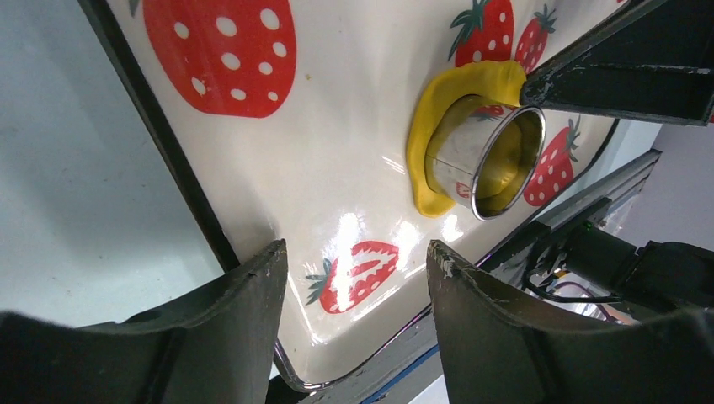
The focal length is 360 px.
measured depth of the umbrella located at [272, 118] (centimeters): can't see any umbrella
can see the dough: true
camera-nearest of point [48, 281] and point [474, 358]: point [474, 358]
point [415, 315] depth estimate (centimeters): 24.2
